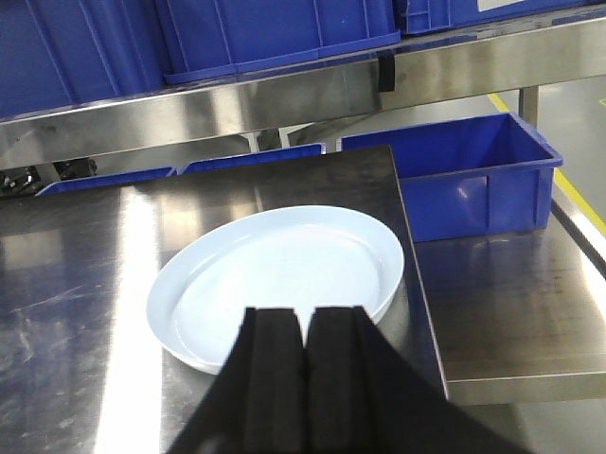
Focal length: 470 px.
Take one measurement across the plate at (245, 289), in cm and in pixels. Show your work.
True size ~ 18.3 cm
Edge pixels: (149, 321), (398, 241)
Apparent size = sqrt((398 - 149)**2 + (321 - 241)**2) = 262 px
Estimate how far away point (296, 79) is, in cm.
52.4
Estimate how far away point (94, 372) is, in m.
0.310
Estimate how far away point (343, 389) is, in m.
0.086
